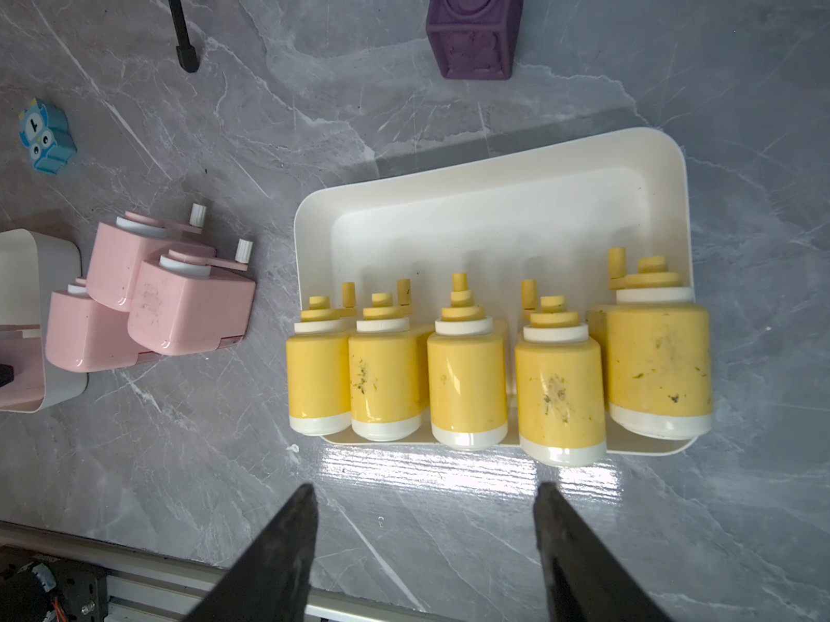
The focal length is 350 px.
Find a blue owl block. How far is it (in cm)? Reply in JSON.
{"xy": [44, 137], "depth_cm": 39.9}
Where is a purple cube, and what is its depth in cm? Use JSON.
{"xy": [473, 29], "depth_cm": 22.7}
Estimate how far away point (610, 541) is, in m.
0.257
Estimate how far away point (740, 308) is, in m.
0.232
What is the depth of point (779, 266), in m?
0.225
